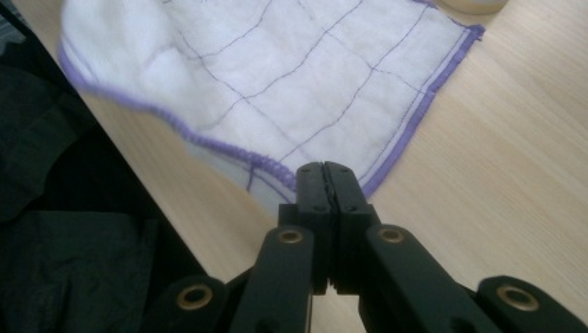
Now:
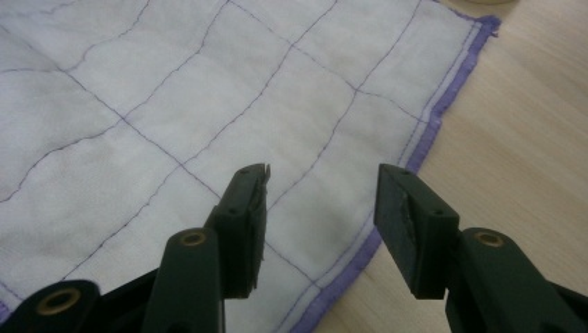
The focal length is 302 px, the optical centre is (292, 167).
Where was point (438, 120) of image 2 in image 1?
[433, 93]
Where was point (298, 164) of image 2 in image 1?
[329, 114]
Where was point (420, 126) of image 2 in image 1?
[420, 96]
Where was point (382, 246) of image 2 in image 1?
[386, 173]
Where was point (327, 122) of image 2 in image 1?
[352, 88]
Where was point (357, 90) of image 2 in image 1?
[373, 69]
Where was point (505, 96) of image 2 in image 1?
[482, 83]
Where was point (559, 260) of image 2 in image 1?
[507, 193]
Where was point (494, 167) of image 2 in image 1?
[469, 130]
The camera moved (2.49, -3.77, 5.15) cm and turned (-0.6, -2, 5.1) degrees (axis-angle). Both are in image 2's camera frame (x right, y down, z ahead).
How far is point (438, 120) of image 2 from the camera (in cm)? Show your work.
Match in image 1: (433, 93)
Lens distortion: small
With the camera's turn undone = (433, 93) rotated by (0.6, 2, -5.1) degrees = (439, 75)
Parallax in y = 75 − 120 = -45 px
Pixels from centre = 75 − 167 = -92 px
Depth = (focal length × move down − pixels from centre × move ahead) / parallax = (302 × (-3.77) − (-92) × 5.15) / (-45) = (-1138.54 − (-473.8)) / (-45) = -664.74 / (-45) = 14.8 cm
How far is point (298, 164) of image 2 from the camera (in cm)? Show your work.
Match in image 1: (329, 114)
Lens distortion: small
With the camera's turn undone = (329, 114) rotated by (0.6, 2, -5.1) degrees = (335, 107)
Parallax in y = 107 − 164 = -57 px
Pixels from centre = 107 − 167 = -60 px
Depth = (focal length × move down − pixels from centre × move ahead) / parallax = (302 × (-3.77) − (-60) × 5.15) / (-57) = (-1138.54 − (-309)) / (-57) = -829.54 / (-57) = 14.6 cm
